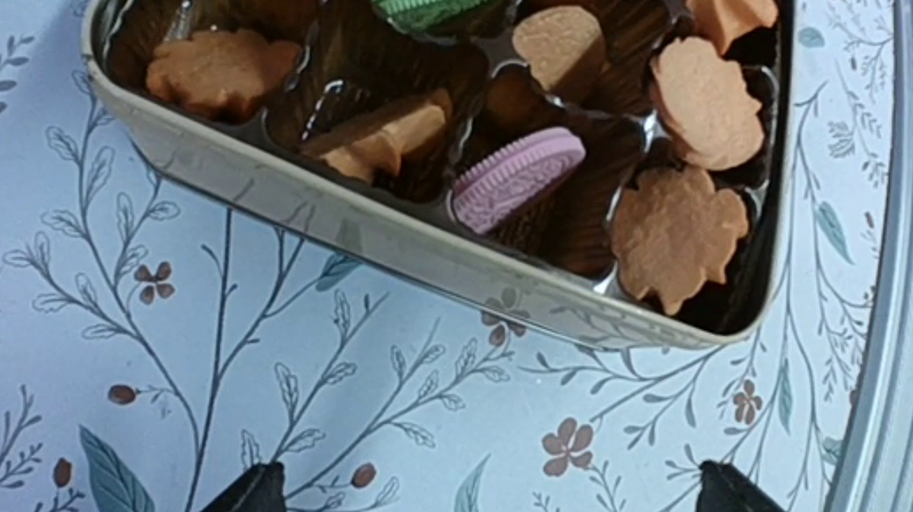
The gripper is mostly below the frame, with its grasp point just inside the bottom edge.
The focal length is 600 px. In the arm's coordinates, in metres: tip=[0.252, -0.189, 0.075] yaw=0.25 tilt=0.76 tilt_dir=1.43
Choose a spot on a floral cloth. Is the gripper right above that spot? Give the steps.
Floral cloth: at (141, 343)
Going straight down, the gripper lands at: (404, 437)
Gap right in the picture ≈ -0.076 m
Gap up in the picture ≈ 0.023 m
Picture right, in the arm's axes = (cos(yaw), sin(yaw)) = (cos(0.25), sin(0.25)) = (0.969, 0.247)
Picture up, in the arm's axes = (-sin(yaw), cos(yaw)) = (-0.247, 0.969)
Move = gap right × picture right + gap up × picture up = -0.076 × (0.969, 0.247) + 0.023 × (-0.247, 0.969) = (-0.079, 0.004) m
Goal = tip + move = (0.252, -0.189) + (-0.079, 0.004) = (0.173, -0.185) m
Length of the move = √((-0.079)² + 0.004²) = 0.079 m
Lined up (within 0.02 m)? 0.079 ≥ 0.02, so no
